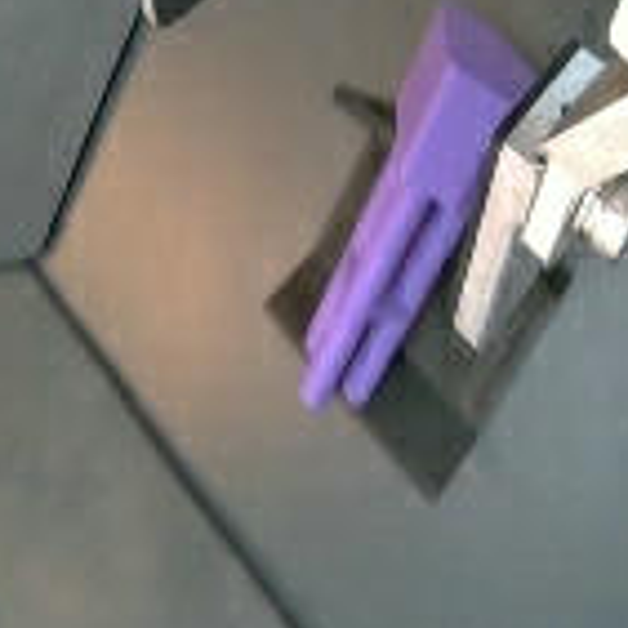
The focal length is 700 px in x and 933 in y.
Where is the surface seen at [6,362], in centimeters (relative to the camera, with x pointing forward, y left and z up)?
(47.5, 21.3, -2.5)

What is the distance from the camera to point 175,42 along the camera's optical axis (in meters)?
0.438

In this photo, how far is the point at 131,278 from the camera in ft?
1.538

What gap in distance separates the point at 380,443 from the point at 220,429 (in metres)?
0.127

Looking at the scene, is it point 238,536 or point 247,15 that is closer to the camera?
point 247,15

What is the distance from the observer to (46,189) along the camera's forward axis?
476 millimetres

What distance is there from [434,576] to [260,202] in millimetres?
191

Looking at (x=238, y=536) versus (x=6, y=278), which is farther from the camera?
(x=6, y=278)

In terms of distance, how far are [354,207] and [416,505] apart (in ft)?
0.428

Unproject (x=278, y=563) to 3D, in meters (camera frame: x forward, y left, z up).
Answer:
(0.439, 0.023, -0.116)

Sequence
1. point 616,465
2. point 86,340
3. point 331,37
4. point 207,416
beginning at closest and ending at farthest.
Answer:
point 616,465 → point 331,37 → point 207,416 → point 86,340

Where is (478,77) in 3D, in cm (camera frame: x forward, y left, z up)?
(25.3, -6.0, 6.5)

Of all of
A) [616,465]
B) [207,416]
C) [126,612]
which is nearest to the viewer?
[616,465]

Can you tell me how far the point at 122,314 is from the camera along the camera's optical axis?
47.5 cm

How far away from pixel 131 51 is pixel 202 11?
0.194ft

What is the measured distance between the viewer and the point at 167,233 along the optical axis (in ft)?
1.487

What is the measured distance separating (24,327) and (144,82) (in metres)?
0.158

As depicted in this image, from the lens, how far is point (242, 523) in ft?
1.469

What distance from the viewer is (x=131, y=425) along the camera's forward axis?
0.466m

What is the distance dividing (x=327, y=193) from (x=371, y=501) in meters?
0.136

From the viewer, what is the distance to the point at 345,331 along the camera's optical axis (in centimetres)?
32.1

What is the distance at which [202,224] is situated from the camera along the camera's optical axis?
441 mm

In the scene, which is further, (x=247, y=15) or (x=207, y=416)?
(x=207, y=416)
